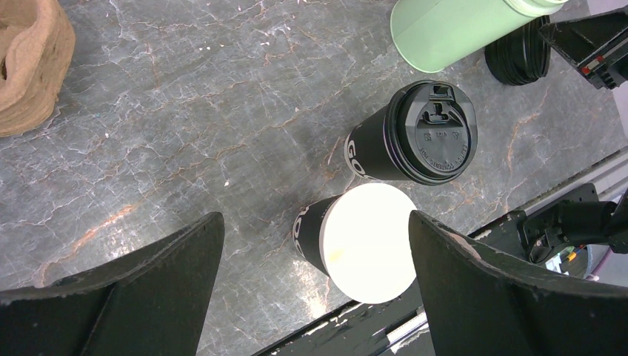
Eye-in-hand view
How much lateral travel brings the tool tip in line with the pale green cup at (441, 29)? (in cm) About 13.6cm to the right.
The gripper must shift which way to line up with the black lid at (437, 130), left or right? Right, that's it.
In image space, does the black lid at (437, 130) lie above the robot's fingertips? Yes.
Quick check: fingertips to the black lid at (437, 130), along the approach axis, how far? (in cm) Around 11.5cm to go.
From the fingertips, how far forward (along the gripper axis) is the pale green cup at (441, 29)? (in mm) Close to 260mm.
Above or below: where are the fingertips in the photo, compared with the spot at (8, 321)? In the photo, the fingertips are above the spot at (8, 321).
